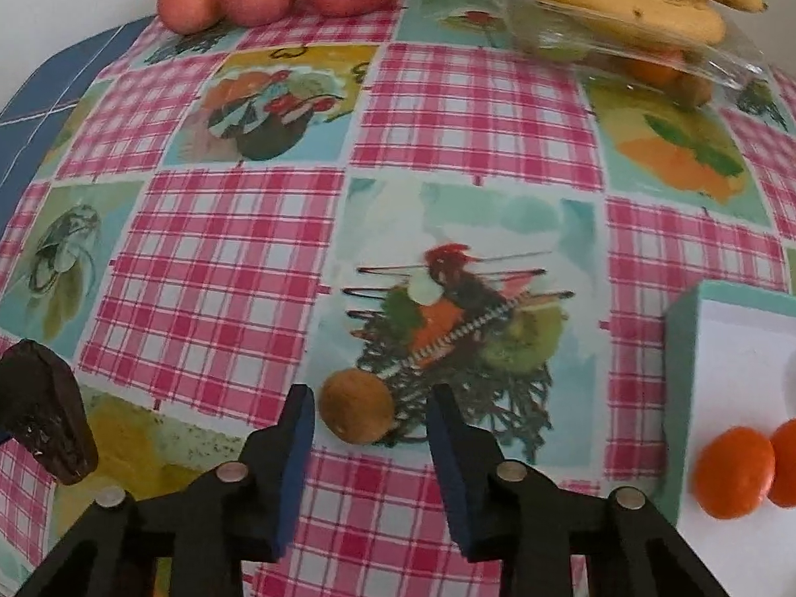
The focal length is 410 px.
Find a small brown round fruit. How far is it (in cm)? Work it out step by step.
Location: (356, 407)
Edge pixels: (328, 377), (385, 434)
Size in the image = √((385 − 328)² + (434 − 377)²) = 81 px
True size ≈ 2.7 cm
Distance from the camera = focal length × true size / size in the image = 410 × 2.7 / 81 = 13.7 cm
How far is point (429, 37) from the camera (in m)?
0.235
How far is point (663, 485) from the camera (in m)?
0.112
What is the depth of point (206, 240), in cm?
18.7
